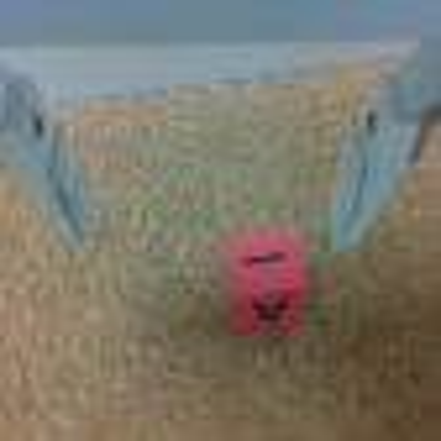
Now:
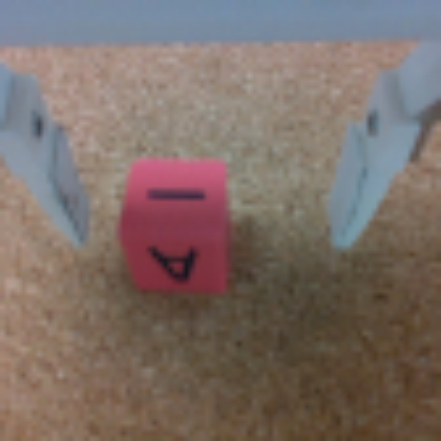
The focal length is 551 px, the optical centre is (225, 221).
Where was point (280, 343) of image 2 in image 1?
[353, 353]
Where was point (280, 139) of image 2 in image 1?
[301, 191]
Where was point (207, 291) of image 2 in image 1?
[288, 324]
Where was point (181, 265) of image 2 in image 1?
[272, 310]
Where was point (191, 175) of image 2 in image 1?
[268, 241]
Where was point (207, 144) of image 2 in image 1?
[245, 204]
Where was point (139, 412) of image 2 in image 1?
[268, 425]
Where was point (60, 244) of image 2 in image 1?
[159, 307]
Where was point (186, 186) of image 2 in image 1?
[267, 250]
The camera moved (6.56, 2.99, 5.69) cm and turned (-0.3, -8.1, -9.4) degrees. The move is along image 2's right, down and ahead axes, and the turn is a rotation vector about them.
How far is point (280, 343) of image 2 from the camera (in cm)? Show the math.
Same point in image 1: (353, 353)
Lens distortion: small
Corrected for the turn = (353, 353) rotated by (0.3, 8.1, 9.4) degrees = (413, 382)
Shift in x = 413 - 280 = 133 px
Pixels from centre = 413 - 225 = 188 px
Depth = (focal length × move right - pixels from centre × move ahead) / shift = (551 × 6.56 - 188 × 5.69) / 133 = (3614.56 - 1069.72) / 133 = 2544.84 / 133 = 19.1 cm
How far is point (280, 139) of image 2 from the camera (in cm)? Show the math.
Same point in image 1: (301, 191)
Lens distortion: small
Corrected for the turn = (301, 191) rotated by (0.3, 8.1, 9.4) degrees = (386, 207)
Shift in x = 386 - 280 = 106 px
Pixels from centre = 386 - 225 = 161 px
Depth = (focal length × move right - pixels from centre × move ahead) / shift = (551 × 6.56 - 161 × 5.69) / 106 = (3614.56 - 916.09) / 106 = 2698.47 / 106 = 25.5 cm
